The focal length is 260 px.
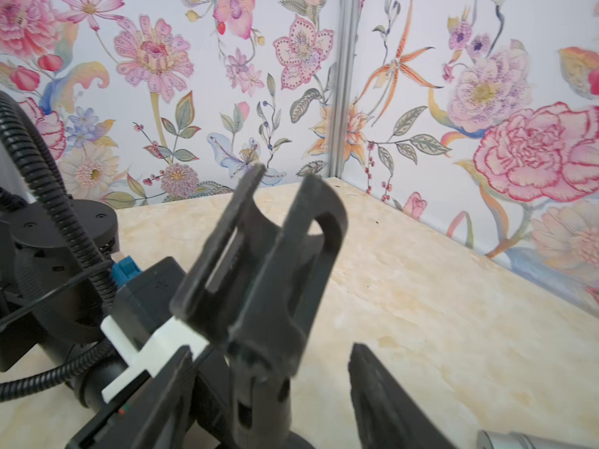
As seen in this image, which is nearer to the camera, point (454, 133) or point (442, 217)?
point (454, 133)

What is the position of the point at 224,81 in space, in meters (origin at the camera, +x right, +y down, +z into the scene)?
(-0.176, -0.310, 0.582)

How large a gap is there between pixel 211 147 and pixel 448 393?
23.64 inches

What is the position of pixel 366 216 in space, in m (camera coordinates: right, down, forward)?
(0.134, -0.016, 0.561)

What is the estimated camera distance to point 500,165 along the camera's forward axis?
452mm

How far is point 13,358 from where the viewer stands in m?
0.170

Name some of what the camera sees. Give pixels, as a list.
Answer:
- clip [263,248]

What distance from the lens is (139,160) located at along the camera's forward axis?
22.13 inches

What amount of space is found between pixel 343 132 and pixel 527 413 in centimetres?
63.5

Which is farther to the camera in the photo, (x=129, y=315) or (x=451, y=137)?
(x=451, y=137)

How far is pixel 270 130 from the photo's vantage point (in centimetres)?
67.7

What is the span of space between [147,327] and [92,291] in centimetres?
6.3

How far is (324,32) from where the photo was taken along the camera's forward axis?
0.640 metres

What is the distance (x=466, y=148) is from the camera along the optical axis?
0.490 m

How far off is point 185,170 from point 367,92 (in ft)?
1.588

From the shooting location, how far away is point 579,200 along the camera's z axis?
0.386 metres

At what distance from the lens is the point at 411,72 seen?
54.9 cm
